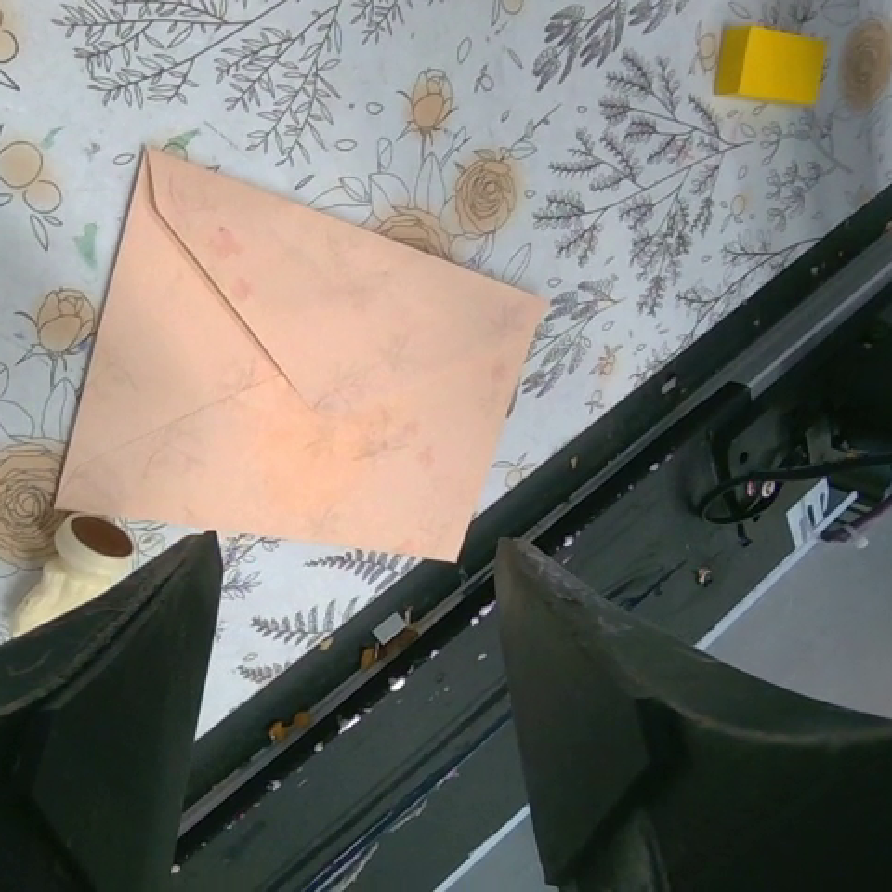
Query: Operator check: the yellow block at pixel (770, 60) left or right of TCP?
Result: right
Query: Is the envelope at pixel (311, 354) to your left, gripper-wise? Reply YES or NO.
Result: YES
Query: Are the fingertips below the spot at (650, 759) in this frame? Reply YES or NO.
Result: NO
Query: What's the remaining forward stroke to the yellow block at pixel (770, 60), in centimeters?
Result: ~24.8 centimeters
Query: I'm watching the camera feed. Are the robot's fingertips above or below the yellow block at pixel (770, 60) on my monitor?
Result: below
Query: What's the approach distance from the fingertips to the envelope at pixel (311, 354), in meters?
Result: ~0.119 meters
